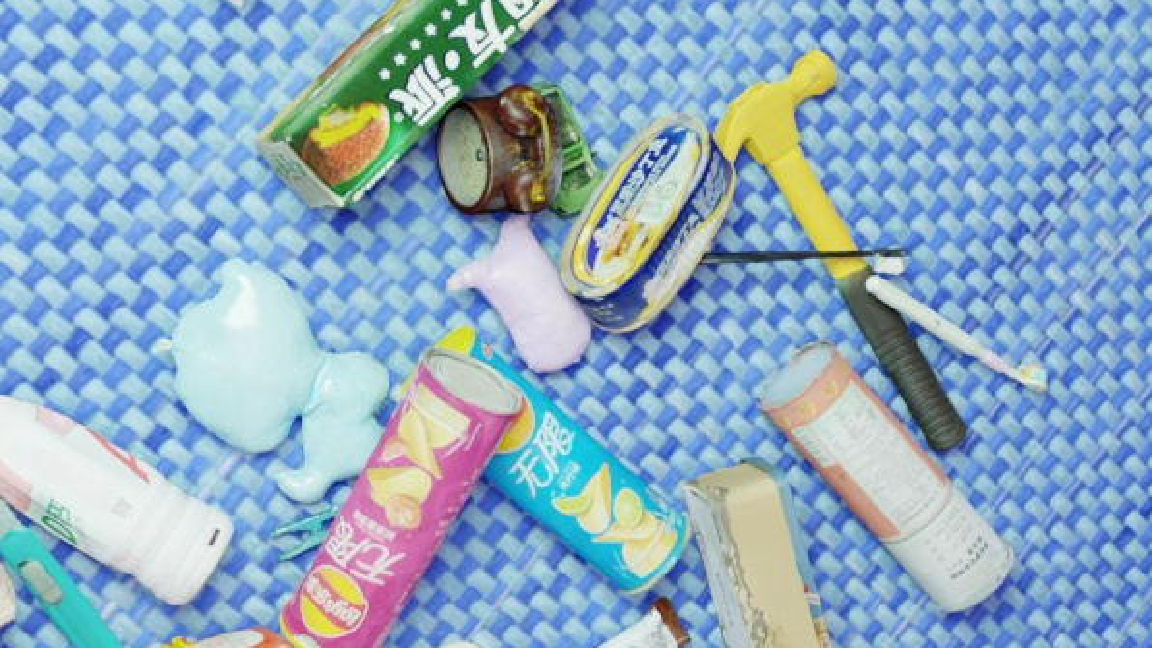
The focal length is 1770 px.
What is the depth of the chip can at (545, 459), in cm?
119.5
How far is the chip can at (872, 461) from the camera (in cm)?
127.4
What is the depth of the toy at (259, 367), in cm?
114.4
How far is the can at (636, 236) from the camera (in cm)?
118.4
